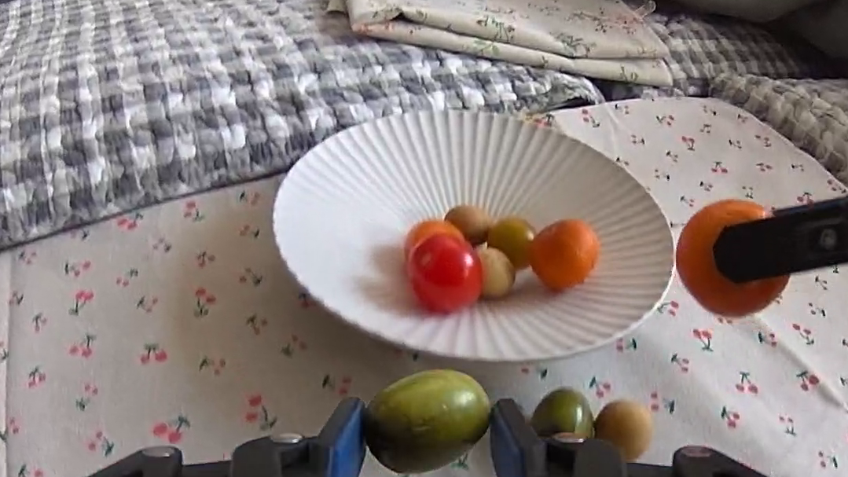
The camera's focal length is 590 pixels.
Prompt: The red tomato @ x=443, y=269 width?
Response: Probably around 0.035 metres.

Prompt: How far back from the lens is the dark green fruit @ x=421, y=421?
Response: Around 0.137 metres.

Prompt: What's the depth of the red tomato @ x=443, y=269 in this frame?
Response: Looks like 0.267 metres.

Prompt: Tell me how far it is between the red tomato @ x=443, y=269 and the dark green fruit @ x=421, y=421.
Response: I get 0.136 metres.

